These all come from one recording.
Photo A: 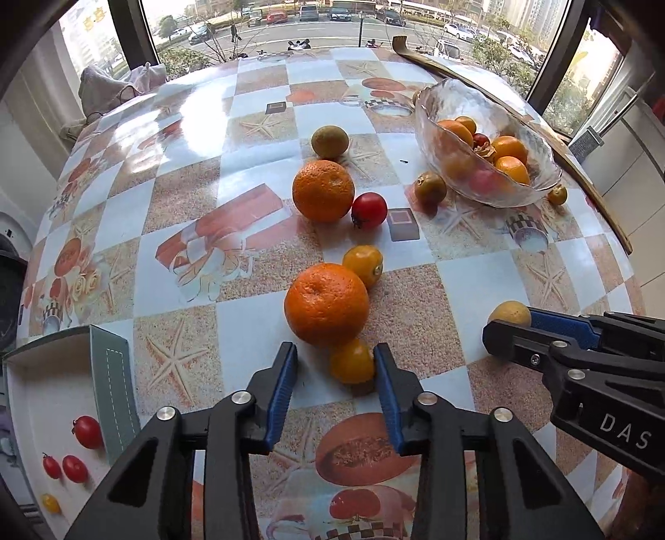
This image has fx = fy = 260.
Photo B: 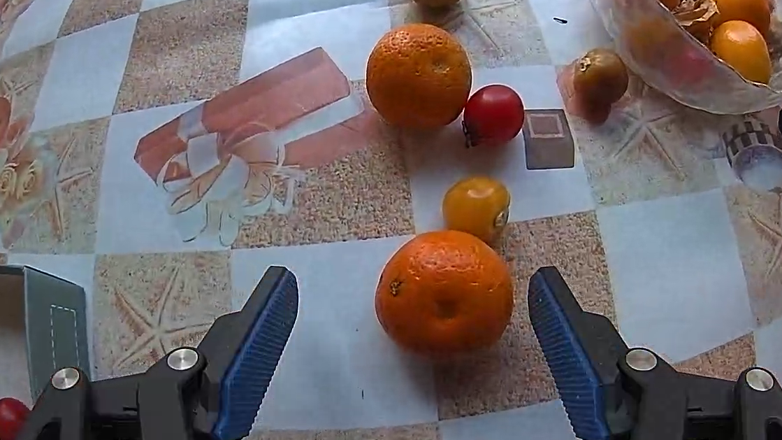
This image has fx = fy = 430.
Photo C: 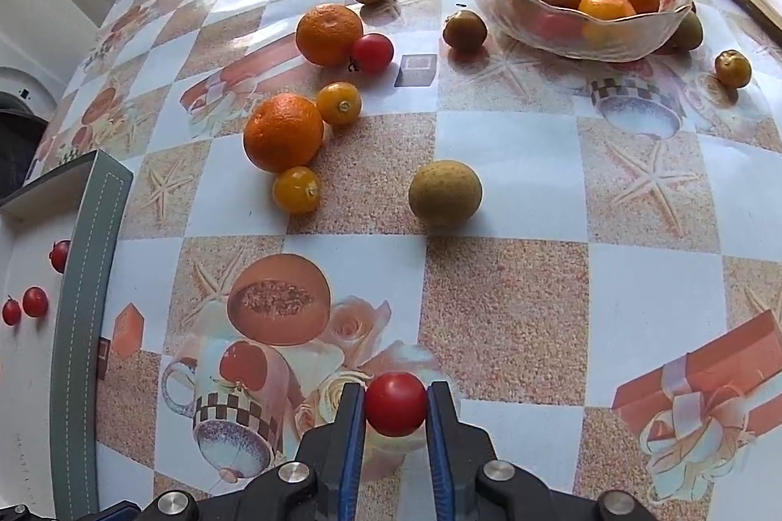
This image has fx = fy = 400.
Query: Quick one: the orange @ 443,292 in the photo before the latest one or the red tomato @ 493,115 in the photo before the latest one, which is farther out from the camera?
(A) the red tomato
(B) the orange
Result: A
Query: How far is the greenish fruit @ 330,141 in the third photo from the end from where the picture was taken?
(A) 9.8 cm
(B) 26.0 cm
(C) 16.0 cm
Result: C
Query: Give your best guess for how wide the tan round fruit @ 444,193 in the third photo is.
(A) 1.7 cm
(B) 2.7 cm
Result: B
